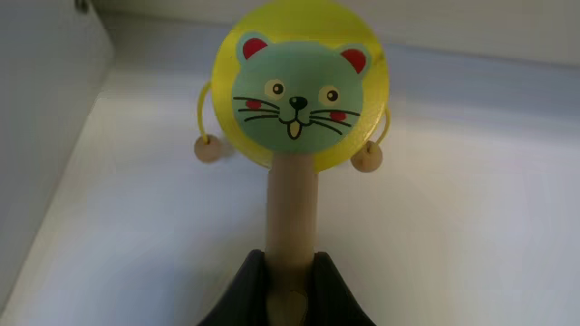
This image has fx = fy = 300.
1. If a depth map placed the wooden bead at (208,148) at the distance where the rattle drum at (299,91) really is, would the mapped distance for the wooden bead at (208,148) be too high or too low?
Too low.
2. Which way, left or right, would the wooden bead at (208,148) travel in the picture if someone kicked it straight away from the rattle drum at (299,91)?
Left.
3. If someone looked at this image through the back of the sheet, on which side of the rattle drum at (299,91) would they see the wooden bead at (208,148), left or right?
Right.
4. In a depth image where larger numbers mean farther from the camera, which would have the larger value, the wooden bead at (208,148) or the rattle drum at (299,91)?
The wooden bead.
